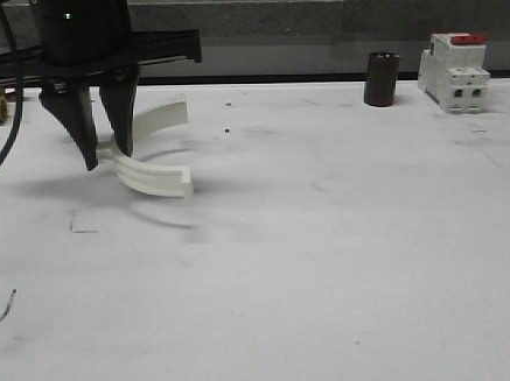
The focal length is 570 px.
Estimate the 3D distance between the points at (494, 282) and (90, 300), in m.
0.245
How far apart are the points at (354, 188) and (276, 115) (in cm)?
14.8
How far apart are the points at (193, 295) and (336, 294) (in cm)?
8.6
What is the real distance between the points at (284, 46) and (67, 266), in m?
0.384
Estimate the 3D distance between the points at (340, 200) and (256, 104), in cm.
19.7
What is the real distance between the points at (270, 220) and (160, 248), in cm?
8.3
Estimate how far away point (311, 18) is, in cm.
61.9
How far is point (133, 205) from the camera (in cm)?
43.2
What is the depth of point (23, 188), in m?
0.457
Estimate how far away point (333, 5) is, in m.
0.617
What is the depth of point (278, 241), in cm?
38.9
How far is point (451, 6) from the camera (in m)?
0.621
